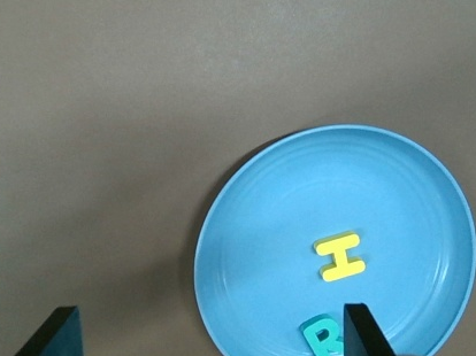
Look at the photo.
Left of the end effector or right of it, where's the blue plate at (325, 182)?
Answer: right
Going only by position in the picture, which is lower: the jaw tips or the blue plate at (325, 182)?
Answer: the jaw tips
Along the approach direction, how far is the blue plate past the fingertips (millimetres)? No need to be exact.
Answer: 151 millimeters
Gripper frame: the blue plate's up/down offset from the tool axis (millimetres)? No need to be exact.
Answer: up by 19 millimeters
